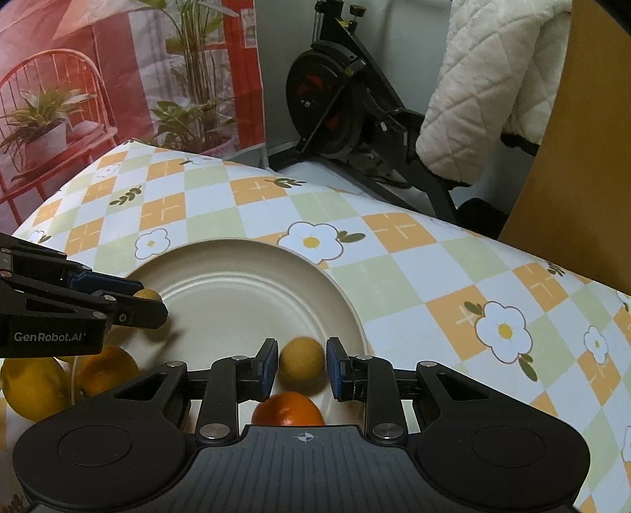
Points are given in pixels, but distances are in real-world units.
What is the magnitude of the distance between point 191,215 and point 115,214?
0.371ft

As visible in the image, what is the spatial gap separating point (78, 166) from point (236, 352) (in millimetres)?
889

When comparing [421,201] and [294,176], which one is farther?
[294,176]

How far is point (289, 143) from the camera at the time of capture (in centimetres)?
137.6

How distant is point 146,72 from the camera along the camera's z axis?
0.616 m

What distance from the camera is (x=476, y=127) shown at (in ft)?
1.407

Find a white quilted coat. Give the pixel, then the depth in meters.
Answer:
(489, 91), 0.363 meters

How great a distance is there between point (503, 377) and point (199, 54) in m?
1.011

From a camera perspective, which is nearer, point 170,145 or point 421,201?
point 170,145

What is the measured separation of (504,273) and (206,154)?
967 mm

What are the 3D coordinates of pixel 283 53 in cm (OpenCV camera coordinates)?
(-8.7, -100.6, 104.8)

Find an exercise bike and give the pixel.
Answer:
(343, 107)

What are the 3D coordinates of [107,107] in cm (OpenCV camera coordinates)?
(-57.1, -49.4, 61.2)

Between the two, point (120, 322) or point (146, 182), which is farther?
point (146, 182)

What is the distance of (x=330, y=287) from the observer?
193 mm

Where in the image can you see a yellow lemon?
(34, 389)

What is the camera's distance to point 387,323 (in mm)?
204

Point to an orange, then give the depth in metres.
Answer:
[288, 409], 0.134 metres

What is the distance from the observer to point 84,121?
0.590m

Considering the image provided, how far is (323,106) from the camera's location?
999mm

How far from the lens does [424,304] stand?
0.213 meters
